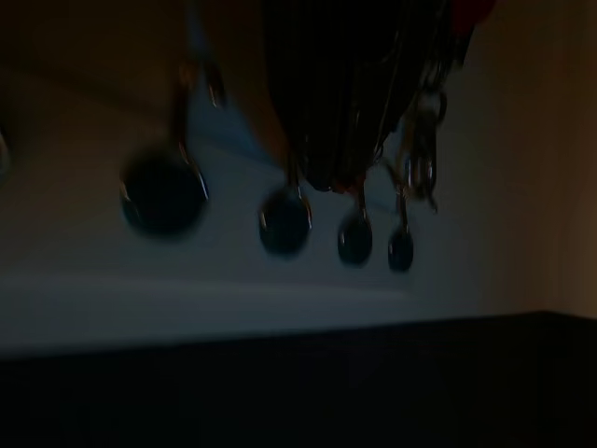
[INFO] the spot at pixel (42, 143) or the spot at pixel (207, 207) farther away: spot at pixel (207, 207)
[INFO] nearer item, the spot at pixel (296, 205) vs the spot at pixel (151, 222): spot at pixel (151, 222)
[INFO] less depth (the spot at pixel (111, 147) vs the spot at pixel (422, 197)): spot at pixel (111, 147)
